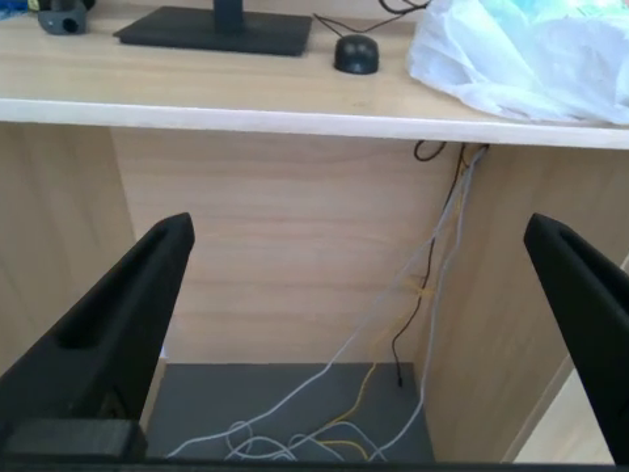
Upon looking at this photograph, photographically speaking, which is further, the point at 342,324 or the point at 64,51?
the point at 342,324

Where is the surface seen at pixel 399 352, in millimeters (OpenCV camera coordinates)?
(237, 327, 1178)

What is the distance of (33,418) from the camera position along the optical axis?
0.214 feet

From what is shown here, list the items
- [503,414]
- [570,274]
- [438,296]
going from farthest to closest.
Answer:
[438,296] > [503,414] > [570,274]

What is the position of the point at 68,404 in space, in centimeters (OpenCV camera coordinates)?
(-3.9, 2.7, 6.8)

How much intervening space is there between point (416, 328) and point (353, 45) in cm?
84.7

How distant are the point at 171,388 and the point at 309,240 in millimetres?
569

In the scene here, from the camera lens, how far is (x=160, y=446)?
1.017 metres

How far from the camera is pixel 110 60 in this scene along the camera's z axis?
454mm

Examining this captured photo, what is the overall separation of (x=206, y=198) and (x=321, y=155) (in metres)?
0.252

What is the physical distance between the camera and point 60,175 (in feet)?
2.191

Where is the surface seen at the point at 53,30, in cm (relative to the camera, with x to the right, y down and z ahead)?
(-32.3, -25.4, 53.3)

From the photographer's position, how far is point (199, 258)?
97.1cm

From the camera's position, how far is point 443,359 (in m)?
0.986

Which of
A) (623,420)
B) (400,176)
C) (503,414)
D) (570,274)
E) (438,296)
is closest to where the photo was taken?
(623,420)

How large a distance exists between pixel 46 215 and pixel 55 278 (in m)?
0.103

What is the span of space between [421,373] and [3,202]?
97.7 centimetres

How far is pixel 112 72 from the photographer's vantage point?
1.407 ft

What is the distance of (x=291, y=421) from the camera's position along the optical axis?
106.1 centimetres

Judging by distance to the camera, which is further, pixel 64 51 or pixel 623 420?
pixel 64 51

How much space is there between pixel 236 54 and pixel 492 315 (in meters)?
0.614

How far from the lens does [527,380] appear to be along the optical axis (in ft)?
2.158

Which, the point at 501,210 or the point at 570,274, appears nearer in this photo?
the point at 570,274
